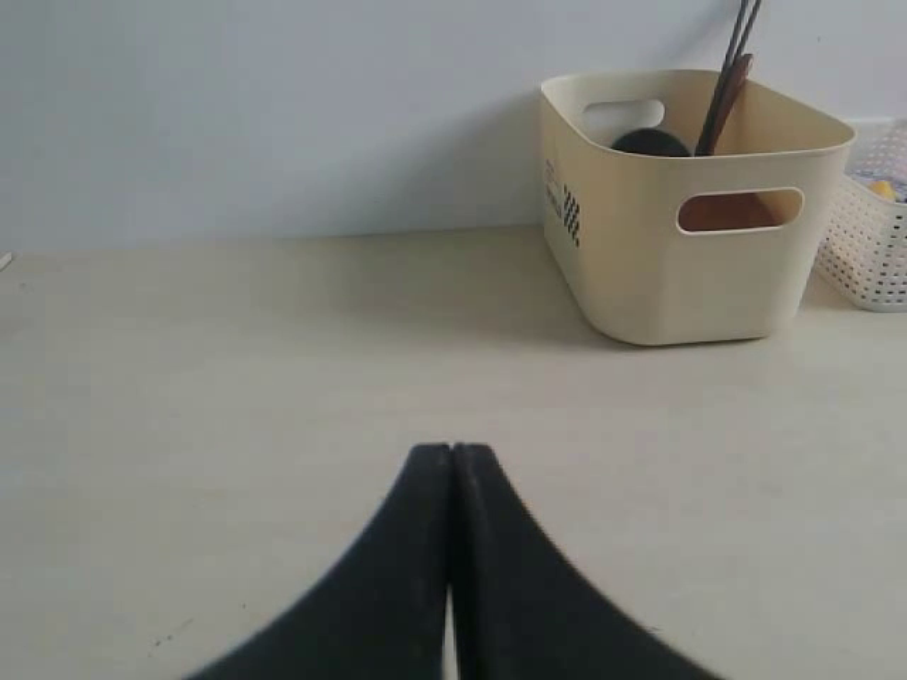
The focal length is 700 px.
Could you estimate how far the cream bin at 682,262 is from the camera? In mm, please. 455 millimetres
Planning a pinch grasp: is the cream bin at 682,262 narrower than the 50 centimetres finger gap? yes
